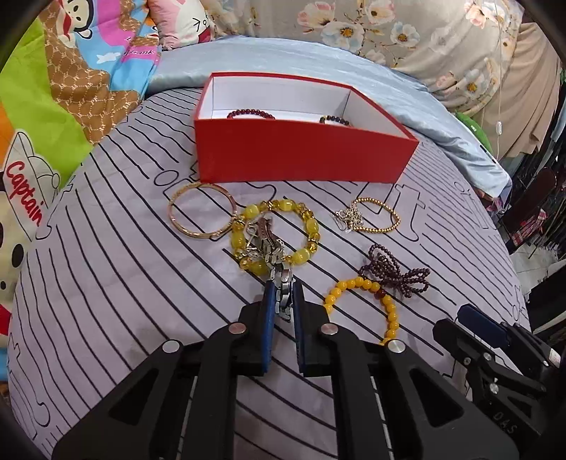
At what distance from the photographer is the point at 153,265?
138 millimetres

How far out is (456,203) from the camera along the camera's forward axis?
254mm

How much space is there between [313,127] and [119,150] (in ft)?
0.779

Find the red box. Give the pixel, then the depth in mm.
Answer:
[301, 156], 186 mm

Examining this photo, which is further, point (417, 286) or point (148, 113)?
point (148, 113)

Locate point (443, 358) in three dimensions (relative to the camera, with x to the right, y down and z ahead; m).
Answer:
(0.137, 0.110, 0.123)

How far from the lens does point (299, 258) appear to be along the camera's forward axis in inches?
6.34

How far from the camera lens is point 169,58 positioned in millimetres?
422

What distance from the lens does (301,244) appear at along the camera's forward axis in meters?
0.172

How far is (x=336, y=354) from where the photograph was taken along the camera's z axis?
0.214ft

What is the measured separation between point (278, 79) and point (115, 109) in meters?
0.310

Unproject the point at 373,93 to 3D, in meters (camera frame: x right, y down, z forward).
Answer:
(0.219, -0.328, 0.417)

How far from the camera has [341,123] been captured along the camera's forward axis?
322mm

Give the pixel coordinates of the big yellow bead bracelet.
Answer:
(274, 234)

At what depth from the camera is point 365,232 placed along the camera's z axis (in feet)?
0.626

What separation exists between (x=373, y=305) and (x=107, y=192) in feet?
0.868

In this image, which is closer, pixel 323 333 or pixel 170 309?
pixel 323 333

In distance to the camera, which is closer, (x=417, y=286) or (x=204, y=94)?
(x=417, y=286)

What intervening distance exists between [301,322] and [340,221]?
125mm

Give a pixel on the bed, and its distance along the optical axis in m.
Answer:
(106,283), 0.120 m
